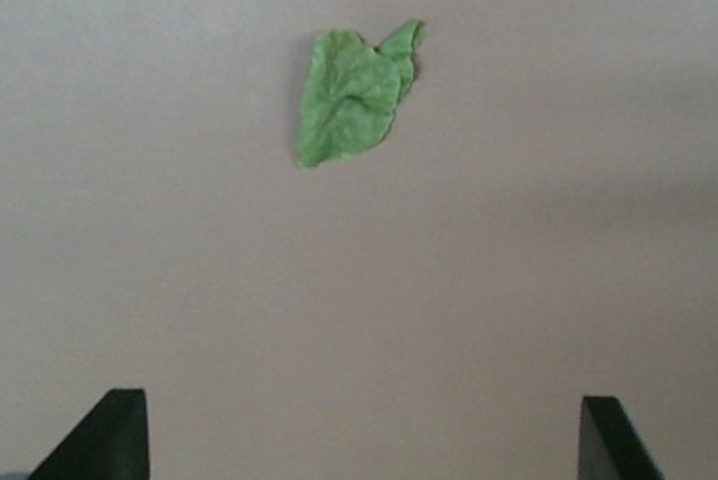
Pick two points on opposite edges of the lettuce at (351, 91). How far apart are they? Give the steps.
True span ≈ 7.8 cm
Endpoints: (304, 84), (401, 100)
Span in pixels = sqrt((401 - 304)^2 + (100 - 84)^2) = 98 px
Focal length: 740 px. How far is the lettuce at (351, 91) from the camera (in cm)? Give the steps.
Depth = focal length * true span / span in pixels = 740 * 7.8 / 98 = 58.9 cm
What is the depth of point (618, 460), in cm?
12.4
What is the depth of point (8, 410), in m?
0.653
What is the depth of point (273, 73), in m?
0.598
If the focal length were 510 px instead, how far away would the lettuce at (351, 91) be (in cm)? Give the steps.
Depth = focal length * true span / span in pixels = 510 * 7.8 / 98 = 40.6 cm
